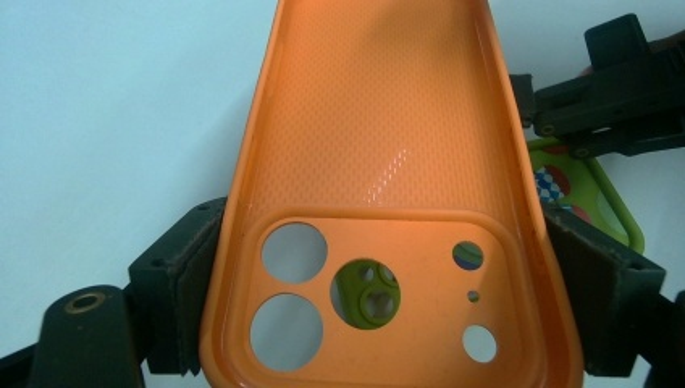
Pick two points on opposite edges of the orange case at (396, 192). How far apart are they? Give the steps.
True size ≈ 7.5 cm
Endpoints: (230, 194), (536, 192)
Apparent size = √((536 - 230)² + (194 - 192)²) = 306 px
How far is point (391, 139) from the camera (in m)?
0.104
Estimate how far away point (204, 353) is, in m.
0.073
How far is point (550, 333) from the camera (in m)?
0.076
